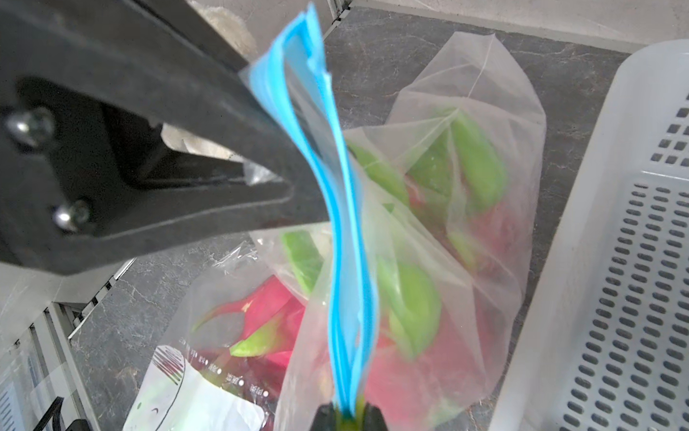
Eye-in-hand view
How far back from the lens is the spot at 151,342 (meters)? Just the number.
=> 0.417
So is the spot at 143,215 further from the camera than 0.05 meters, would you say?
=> yes
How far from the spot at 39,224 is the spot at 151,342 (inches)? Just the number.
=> 16.6
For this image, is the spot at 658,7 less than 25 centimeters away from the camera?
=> no
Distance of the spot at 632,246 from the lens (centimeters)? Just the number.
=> 26.8
